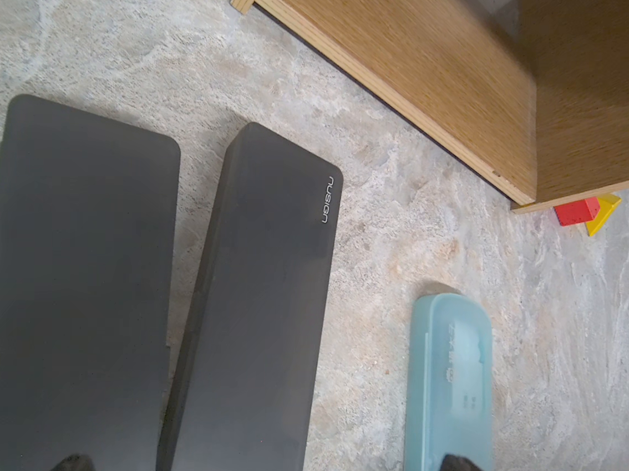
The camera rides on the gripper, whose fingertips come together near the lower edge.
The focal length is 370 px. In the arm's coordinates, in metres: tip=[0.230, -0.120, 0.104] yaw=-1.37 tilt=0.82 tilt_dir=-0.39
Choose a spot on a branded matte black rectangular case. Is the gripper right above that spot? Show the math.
Branded matte black rectangular case: at (240, 400)
Going straight down, the gripper lands at: (178, 413)
Offset right in the image: about 0.029 m
Offset up in the image: about 0.003 m
Image right, in the arm's axes = (cos(yaw), sin(yaw)) = (cos(-1.37), sin(-1.37)) = (0.199, -0.980)
Image up, in the arm's axes = (-sin(yaw), cos(yaw)) = (0.980, 0.199)
Move = offset right * image right + offset up * image up = 0.029 * (0.199, -0.980) + 0.003 * (0.980, 0.199) = (0.009, -0.028) m
Target = tip + move = (0.230, -0.120) + (0.009, -0.028) = (0.239, -0.148) m
Distance to move = sqrt(0.009^2 + (-0.028)^2) = 0.029 m
Lined up (within 0.02 m)? 0.029 >= 0.02, so no
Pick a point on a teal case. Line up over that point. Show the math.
Teal case: at (447, 405)
Going straight down, the gripper lands at: (178, 413)
Offset right in the image: about 0.185 m
Offset up in the image: about -0.014 m (as if seen from straight overhead; perspective puts the point's pixel above the landing spot)
Image right, in the arm's axes = (cos(yaw), sin(yaw)) = (cos(-1.37), sin(-1.37)) = (0.199, -0.980)
Image up, in the arm's axes = (-sin(yaw), cos(yaw)) = (0.980, 0.199)
Move = offset right * image right + offset up * image up = 0.185 * (0.199, -0.980) + (-0.014) * (0.980, 0.199) = (0.023, -0.184) m
Target = tip + move = (0.230, -0.120) + (0.023, -0.184) = (0.253, -0.304) m
Distance to move = sqrt(0.023^2 + (-0.184)^2) = 0.185 m
Lined up before the move (within 0.02 m)? 0.185 >= 0.02, so no
